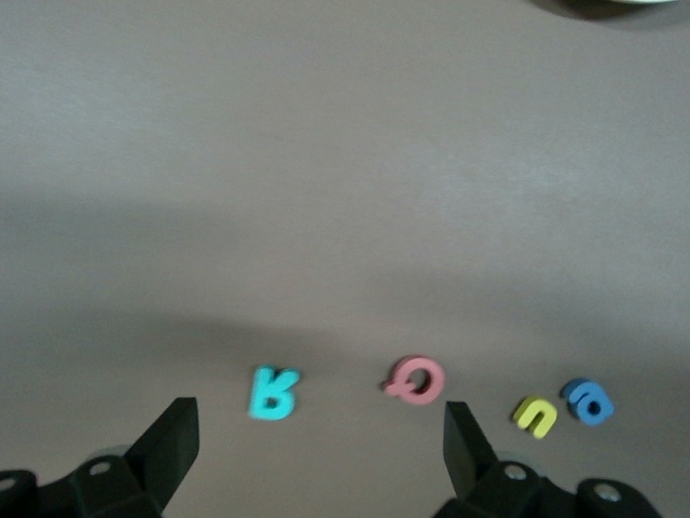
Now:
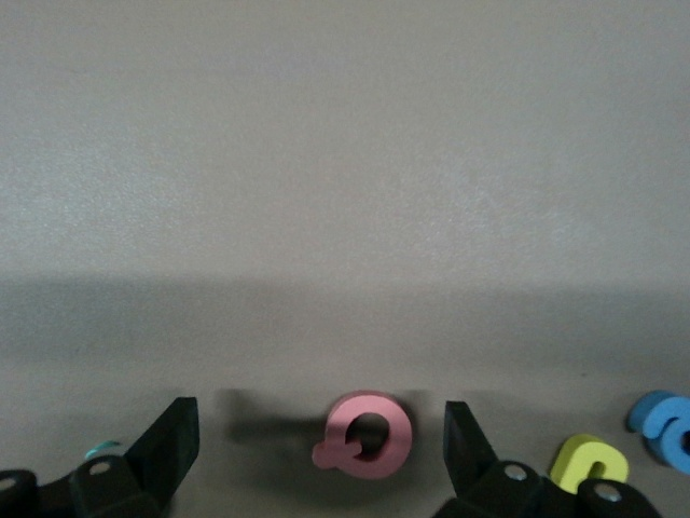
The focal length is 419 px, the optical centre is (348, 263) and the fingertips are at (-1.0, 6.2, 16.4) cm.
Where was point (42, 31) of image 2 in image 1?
[267, 110]
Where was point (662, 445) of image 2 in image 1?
[577, 407]
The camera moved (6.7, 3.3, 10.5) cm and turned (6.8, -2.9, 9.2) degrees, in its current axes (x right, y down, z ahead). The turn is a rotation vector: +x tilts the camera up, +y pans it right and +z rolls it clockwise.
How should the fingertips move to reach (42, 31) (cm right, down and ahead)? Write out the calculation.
Match in image 1: (267, 110)
Lens distortion: small
Corrected for the turn = (267, 110) rotated by (-6.8, 2.9, -9.2) degrees = (273, 178)
Parallax in x = 273 - 42 = 231 px
Pixels from centre = 273 - 348 = -75 px
Depth = (focal length * move right - pixels from centre * move ahead) / parallax = (419 * 6.7 - (-75) * 10.5) / 231 = (2807.3 - (-787.5)) / 231 = 3594.8 / 231 = 15.6 cm
Right of the camera = (x - centre x) * depth / focal length = (42 - 348) * 15.6 / 419 = -11.4 cm
Down from the camera = (y - centre y) * depth / focal length = (31 - 263) * 15.6 / 419 = -8.6 cm
Offset = (right, down, depth) - fingertips = (-11.4, -8.6, 15.6) - (-1.0, 6.2, 16.4) = (-10.4, -14.8, -0.8) cm
Between the fingers? no
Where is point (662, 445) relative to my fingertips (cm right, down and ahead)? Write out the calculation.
Match in image 1: (577, 407)
Lens distortion: small, but the point shifts too little to triangulate reliably
Estimated depth: about 16.0 cm
Right of the camera = (x - centre x) * depth / focal length = (662 - 348) * 16.0 / 419 = 12.0 cm
Down from the camera = (y - centre y) * depth / focal length = (445 - 263) * 16.0 / 419 = 6.9 cm
Offset = (right, down, depth) - fingertips = (12.0, 6.9, 16.0) - (-1.0, 6.2, 16.4) = (13.0, 0.7, -0.4) cm
Between the fingers? no
